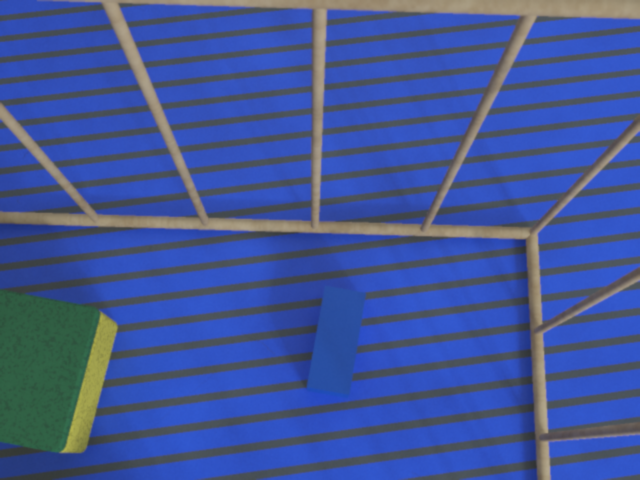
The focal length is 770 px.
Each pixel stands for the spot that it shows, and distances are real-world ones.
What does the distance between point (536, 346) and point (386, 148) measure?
0.115 metres

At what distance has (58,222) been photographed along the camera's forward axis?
13.86 inches

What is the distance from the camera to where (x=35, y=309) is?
310 millimetres

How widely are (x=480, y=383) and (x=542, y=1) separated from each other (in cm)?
20.2

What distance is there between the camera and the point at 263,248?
35.5 cm

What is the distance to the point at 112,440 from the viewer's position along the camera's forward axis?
1.086 ft

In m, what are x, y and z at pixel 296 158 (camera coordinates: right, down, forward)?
(-0.011, -0.039, 0.368)

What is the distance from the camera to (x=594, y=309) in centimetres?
34.9

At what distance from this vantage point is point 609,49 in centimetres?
38.6

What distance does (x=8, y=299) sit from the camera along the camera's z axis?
0.311 meters

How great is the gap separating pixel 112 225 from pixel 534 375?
0.200 metres

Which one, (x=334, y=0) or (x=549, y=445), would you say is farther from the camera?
(x=549, y=445)

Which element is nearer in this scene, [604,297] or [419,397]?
[604,297]

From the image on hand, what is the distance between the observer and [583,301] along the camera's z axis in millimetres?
279

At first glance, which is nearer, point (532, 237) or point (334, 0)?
point (334, 0)

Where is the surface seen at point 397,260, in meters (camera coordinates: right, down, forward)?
(0.036, 0.009, 0.355)
